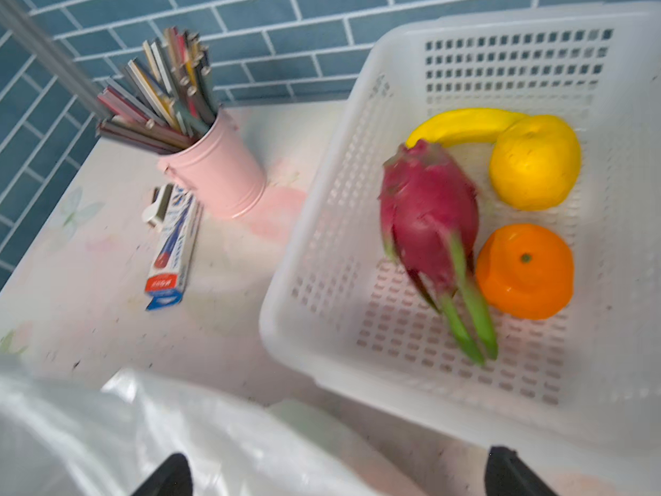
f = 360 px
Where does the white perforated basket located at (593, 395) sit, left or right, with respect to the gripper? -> Going by the photo, right.
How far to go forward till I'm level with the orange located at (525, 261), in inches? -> Something like 7.5 in.
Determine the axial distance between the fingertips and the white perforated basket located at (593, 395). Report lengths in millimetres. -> About 133 mm.
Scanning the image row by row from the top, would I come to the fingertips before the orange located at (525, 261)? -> No.
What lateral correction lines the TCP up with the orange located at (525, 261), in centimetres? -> It's 15.4 cm to the right.
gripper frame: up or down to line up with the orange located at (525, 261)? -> For pointing at the orange located at (525, 261), the required vertical shift in the gripper frame is down.
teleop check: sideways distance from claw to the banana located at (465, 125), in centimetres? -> Close to 14.7 cm to the right.
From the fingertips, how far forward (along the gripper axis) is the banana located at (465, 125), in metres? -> About 0.345 m along the axis.
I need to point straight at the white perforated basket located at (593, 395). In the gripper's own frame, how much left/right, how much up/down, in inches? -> Go 7.7 in to the right and 4.5 in down.
